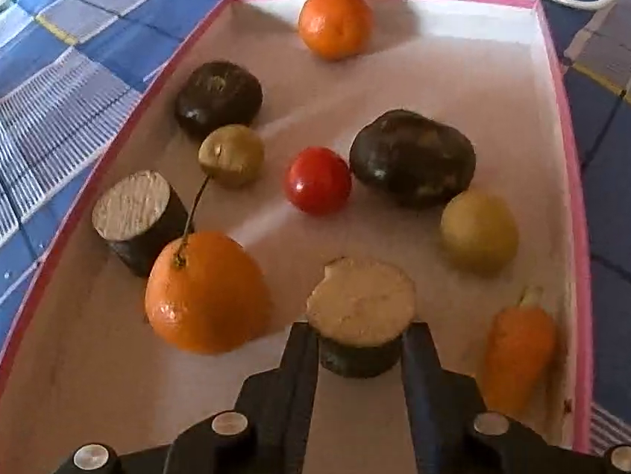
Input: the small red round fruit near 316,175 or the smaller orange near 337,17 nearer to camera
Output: The nearer one is the small red round fruit.
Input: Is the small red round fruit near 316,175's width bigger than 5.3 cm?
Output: nope
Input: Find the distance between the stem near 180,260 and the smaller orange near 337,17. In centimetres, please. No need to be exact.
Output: Just about 15 cm.
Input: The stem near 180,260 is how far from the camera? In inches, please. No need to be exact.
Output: About 5 in from the camera.
